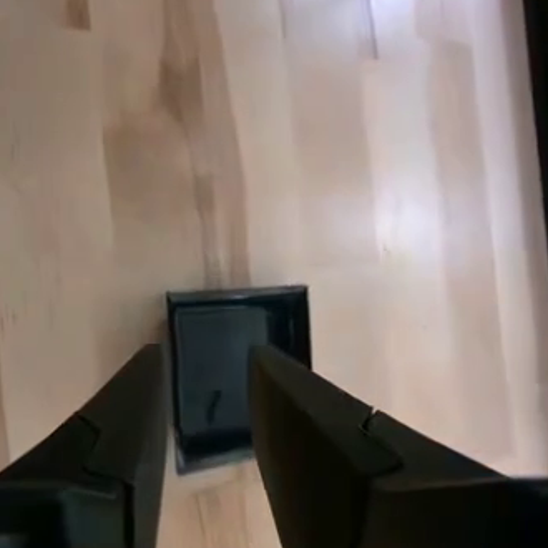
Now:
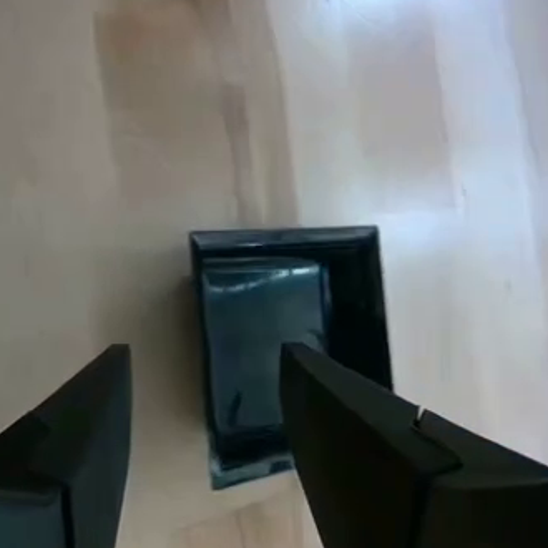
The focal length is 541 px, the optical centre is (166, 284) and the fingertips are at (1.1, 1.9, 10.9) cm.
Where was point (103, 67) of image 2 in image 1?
[108, 167]
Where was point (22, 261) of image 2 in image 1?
[47, 309]
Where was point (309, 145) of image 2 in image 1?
[261, 219]
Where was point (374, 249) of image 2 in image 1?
[304, 300]
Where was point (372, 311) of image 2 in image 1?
[300, 347]
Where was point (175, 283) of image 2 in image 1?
[155, 323]
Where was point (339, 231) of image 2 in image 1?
[278, 288]
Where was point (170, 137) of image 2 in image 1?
[155, 216]
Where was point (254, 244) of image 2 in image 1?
[214, 299]
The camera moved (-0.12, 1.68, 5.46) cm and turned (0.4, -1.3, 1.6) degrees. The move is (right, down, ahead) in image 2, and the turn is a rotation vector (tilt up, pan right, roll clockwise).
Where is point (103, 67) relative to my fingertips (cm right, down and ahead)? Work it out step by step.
Same point in image 1: (108, 167)
Lens distortion: small
With the camera's turn undone = (108, 167) rotated by (-0.4, 1.3, -1.6) degrees = (117, 173)
Disparity in y = 173 - 67 = 106 px
Pixels from centre = 173 - 284 = -111 px
Depth = (focal length × move down - pixels from centre × move ahead) / disparity = (541 × 1.68 - (-111) × 5.46) / 106 = (908.88 - (-606.06)) / 106 = 1514.94 / 106 = 14.3 cm
Right of the camera = (x - centre x) × depth / focal length = (103 - 166) × 14.3 / 541 = -1.7 cm
Down from the camera = (y - centre y) × depth / focal length = (67 - 284) × 14.3 / 541 = -5.7 cm
Offset = (right, down, depth) - fingertips = (-1.7, -5.7, 14.3) - (1.1, 1.9, 10.9) = (-2.8, -7.6, 3.4) cm
Is that point where the fingertips would close? no
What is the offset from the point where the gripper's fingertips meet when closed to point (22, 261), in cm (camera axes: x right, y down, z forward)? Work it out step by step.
Same point in image 1: (47, 309)
Lens distortion: small
With the camera's turn undone = (47, 309) rotated by (-0.4, 1.3, -1.6) degrees = (61, 316)
Disparity in y = 316 - 261 = 55 px
Pixels from centre = 316 - 284 = 32 px
Depth = (focal length × move down - pixels from centre × move ahead) / disparity = (541 × 1.68 - 32 × 5.46) / 55 = (908.88 - 174.72) / 55 = 734.16 / 55 = 13.3 cm
Right of the camera = (x - centre x) × depth / focal length = (22 - 166) × 13.3 / 541 = -3.5 cm
Down from the camera = (y - centre y) × depth / focal length = (261 - 284) × 13.3 / 541 = -0.6 cm
Offset = (right, down, depth) - fingertips = (-3.5, -0.6, 13.3) - (1.1, 1.9, 10.9) = (-4.6, -2.5, 2.4) cm
Is that point where the fingertips would close? no
